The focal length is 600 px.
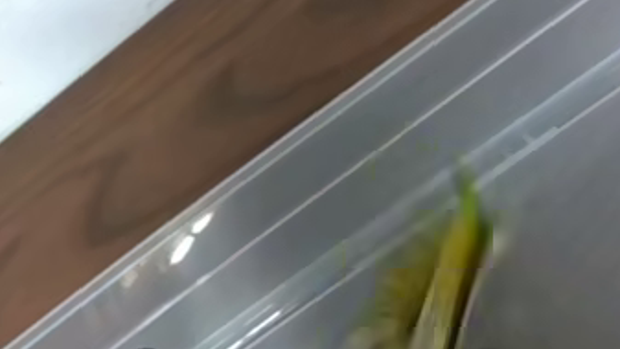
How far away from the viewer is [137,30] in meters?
0.35

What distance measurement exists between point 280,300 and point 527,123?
0.422 feet

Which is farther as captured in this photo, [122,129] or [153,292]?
[122,129]

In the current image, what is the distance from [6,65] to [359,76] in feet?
0.60

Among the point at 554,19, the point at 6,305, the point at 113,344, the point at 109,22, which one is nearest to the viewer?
the point at 113,344

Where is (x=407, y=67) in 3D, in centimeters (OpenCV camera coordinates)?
(3.5, -3.9, 21.5)

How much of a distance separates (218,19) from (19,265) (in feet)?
0.56

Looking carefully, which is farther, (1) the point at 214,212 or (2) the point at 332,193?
(2) the point at 332,193

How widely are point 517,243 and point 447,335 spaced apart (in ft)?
0.15

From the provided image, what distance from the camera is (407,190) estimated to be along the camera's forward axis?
0.25 metres

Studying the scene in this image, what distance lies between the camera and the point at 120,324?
7.44 inches

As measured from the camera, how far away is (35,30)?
308 mm

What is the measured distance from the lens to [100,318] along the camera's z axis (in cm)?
18.2

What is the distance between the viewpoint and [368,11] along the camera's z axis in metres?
0.31

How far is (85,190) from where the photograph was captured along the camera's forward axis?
1.044 ft

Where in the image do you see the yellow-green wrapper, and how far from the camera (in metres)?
(418, 318), 0.236 metres

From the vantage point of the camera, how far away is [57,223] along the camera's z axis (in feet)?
1.03

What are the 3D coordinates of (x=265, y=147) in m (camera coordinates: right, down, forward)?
(-0.022, -0.013, 0.297)
